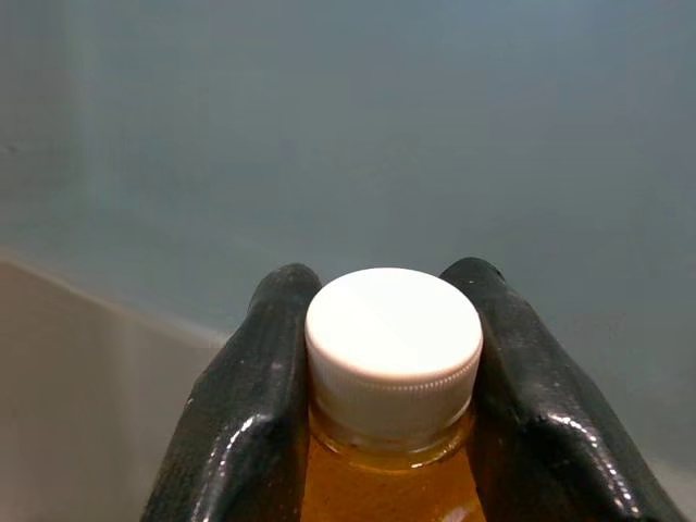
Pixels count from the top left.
Report the depth value at the surface at [324, 305]. Tell me briefly.
About 7.2 cm from the camera.
Straight-line distance, the surface at [519, 400] to the surface at [299, 373]? Tell me briefly.
About 3.0 cm apart.
Tell me how far into the scene the surface at [419, 288] sits, measured from the camera. Tell me briefly.
Somewhere near 7.6 cm.
Is the surface at [343, 420] out past 4 cm from the camera? Yes or no?
Yes
What's the distance to the surface at [285, 283] from the camera position? Tell me briefly.
I'd estimate 7.9 cm.
What is the true 3D distance from the surface at [324, 305] to the surface at [285, 283]? Tell me briefly.
About 1.1 cm apart.
Taking depth into account, what's the distance between the surface at [419, 288] and the surface at [343, 420]? Tell me briefly.
I'd say 2.6 cm.
